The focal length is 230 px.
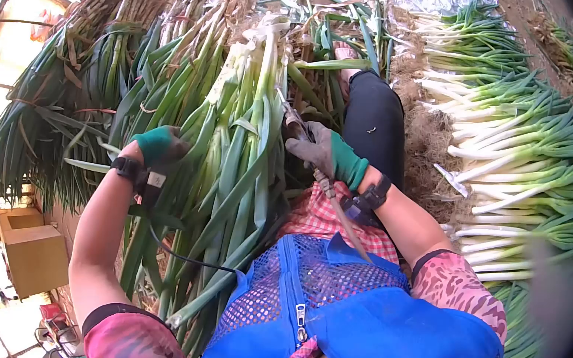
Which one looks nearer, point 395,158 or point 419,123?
point 395,158

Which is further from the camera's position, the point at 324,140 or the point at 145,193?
the point at 324,140

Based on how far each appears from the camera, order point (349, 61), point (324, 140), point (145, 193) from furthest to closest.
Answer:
point (349, 61) → point (324, 140) → point (145, 193)

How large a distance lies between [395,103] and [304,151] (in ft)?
0.718

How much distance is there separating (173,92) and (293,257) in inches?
20.98

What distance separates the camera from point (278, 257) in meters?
0.339

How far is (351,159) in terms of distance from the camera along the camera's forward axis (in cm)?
36.3

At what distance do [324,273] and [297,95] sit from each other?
500 millimetres

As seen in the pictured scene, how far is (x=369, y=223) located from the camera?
386mm

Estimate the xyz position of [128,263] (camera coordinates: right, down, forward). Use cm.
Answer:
(-25.2, 14.1, 28.6)

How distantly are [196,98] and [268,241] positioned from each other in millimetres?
463

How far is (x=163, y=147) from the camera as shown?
1.123 ft

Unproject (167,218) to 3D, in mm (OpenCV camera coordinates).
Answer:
(-218, 75, 375)

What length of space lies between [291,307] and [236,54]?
589mm

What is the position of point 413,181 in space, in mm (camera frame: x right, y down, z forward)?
(425, 11, 677)

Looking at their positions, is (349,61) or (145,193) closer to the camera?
(145,193)

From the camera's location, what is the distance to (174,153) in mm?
361

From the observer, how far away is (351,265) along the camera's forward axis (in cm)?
26.6

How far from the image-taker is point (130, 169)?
0.283 meters

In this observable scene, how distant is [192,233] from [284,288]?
0.242 meters

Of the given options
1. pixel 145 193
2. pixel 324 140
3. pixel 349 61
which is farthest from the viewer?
pixel 349 61

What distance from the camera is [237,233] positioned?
0.382 meters

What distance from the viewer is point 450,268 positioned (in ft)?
0.755
